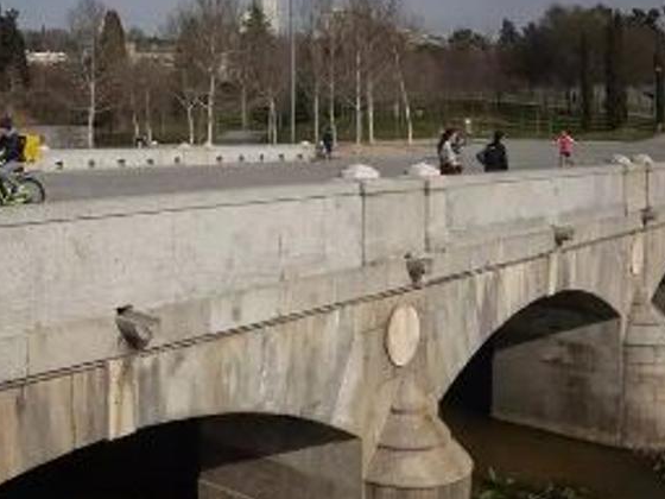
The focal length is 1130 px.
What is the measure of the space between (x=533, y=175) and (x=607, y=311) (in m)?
6.28

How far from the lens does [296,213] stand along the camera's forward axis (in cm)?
1169

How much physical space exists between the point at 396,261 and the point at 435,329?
166cm

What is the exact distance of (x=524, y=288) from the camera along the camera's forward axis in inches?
685

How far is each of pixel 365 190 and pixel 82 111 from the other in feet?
182

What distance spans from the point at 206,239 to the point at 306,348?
2.23 metres

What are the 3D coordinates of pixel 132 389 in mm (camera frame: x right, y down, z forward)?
(-1697, 1188, 9455)

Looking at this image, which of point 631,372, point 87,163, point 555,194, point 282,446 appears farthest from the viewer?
point 87,163

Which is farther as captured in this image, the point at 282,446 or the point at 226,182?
the point at 226,182

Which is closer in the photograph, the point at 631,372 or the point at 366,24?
the point at 631,372

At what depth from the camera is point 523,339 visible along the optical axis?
24244 mm

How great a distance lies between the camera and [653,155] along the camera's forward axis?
48.3 metres

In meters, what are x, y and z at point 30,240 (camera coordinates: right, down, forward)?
(-2.31, -0.07, 8.43)

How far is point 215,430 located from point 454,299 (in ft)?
11.7

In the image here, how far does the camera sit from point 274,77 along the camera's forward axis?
6851 centimetres

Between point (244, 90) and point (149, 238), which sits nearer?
point (149, 238)

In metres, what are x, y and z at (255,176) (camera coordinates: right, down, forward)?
(-1.87, -1.78, 27.43)

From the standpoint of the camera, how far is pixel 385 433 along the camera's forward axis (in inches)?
540

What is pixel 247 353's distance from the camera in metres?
11.1

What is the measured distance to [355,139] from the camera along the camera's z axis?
229 ft

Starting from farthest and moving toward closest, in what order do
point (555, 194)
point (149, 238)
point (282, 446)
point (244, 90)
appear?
point (244, 90)
point (555, 194)
point (282, 446)
point (149, 238)

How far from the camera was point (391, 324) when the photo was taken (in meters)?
13.6

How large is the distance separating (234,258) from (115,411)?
87.6 inches
